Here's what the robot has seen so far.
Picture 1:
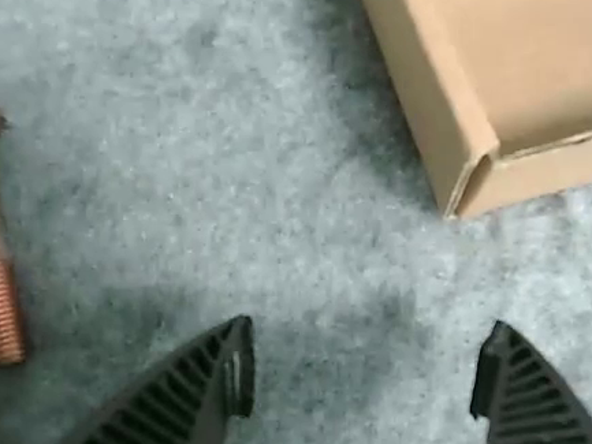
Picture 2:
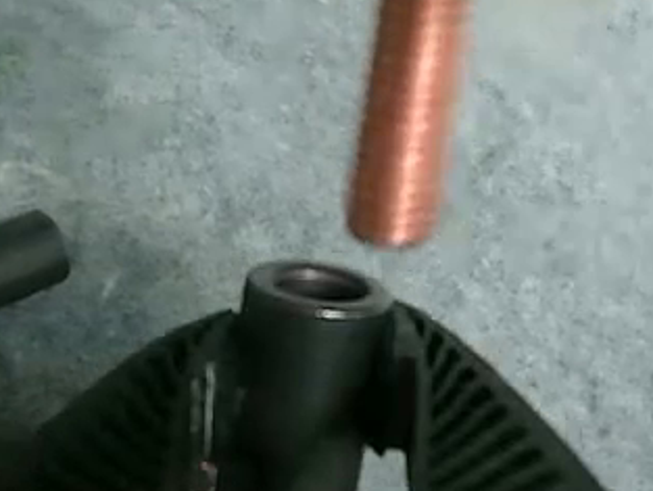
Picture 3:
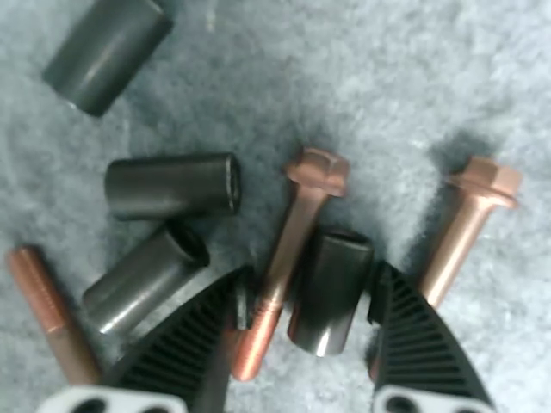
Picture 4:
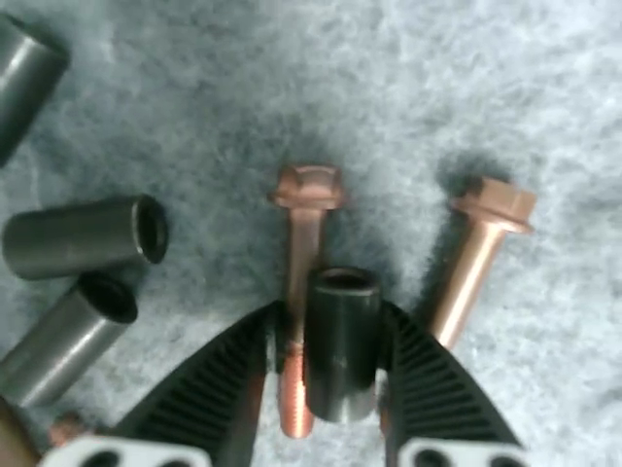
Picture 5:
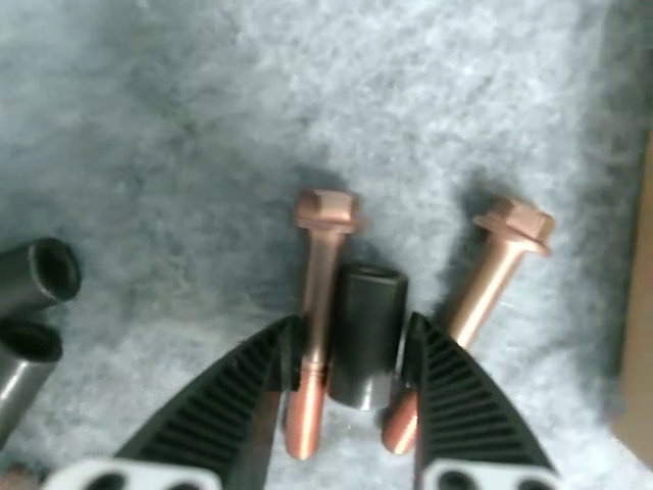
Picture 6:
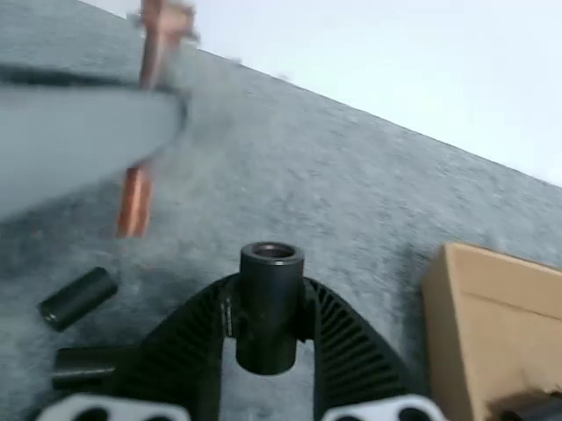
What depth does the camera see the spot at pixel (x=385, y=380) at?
~83 mm.
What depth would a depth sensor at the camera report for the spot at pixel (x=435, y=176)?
~371 mm.
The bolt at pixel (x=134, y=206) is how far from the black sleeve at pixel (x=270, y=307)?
~54 mm.
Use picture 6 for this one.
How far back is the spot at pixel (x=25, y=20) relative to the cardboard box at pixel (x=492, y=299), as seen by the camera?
~169 mm.
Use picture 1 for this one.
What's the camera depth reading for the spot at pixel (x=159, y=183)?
~157 mm.
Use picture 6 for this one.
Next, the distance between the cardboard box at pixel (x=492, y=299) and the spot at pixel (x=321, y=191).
~142 mm.
